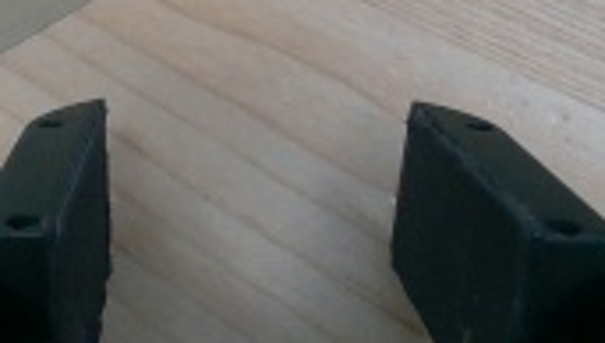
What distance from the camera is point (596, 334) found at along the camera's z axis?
0.074 m

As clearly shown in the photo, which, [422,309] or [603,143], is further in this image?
[603,143]

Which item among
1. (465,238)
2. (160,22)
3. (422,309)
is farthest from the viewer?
(160,22)

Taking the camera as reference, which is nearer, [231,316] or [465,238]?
[465,238]

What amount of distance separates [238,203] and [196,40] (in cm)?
3.1

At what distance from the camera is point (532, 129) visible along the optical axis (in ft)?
0.417

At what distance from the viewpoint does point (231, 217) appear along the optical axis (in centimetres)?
11.3

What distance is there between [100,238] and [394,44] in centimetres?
6.6

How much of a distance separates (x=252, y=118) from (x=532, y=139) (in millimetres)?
43

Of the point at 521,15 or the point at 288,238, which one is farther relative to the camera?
the point at 521,15

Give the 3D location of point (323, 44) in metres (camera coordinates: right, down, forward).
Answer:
(0.003, -0.021, 0.130)

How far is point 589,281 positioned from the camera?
7.3 centimetres

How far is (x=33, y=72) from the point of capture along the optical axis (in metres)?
0.119

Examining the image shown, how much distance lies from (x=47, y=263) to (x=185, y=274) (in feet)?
0.138

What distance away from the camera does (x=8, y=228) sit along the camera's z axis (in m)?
0.067

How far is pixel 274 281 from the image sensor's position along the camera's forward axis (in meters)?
0.109

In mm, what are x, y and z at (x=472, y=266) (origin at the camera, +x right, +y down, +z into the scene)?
(16, 9, 81)

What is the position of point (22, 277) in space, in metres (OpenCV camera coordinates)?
(-0.025, 0.010, 0.066)

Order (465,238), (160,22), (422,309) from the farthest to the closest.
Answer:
(160,22)
(422,309)
(465,238)

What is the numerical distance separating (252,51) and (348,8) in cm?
1.9

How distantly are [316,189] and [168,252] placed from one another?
0.080 ft

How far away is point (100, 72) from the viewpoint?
12.1cm

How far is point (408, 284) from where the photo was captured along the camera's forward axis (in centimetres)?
10.9
